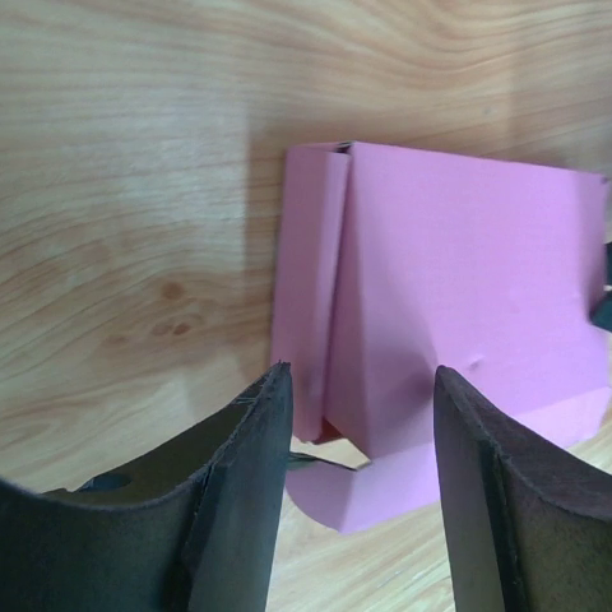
sideways offset the pink paper box located at (441, 247) vs gripper
I need it in m.
=> right: 0.022
Given the gripper's current pointing direction, how far ahead of the fingertips is the pink paper box located at (441, 247), in m?
=> 0.030
